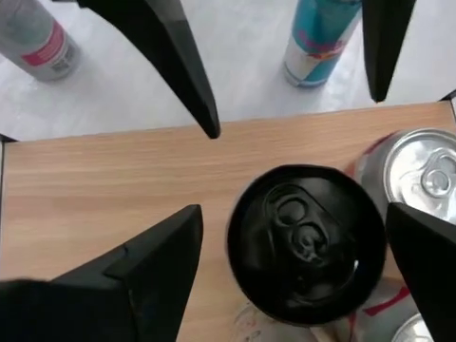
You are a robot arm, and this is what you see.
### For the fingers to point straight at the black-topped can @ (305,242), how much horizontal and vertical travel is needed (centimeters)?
right 0.3cm / down 0.4cm

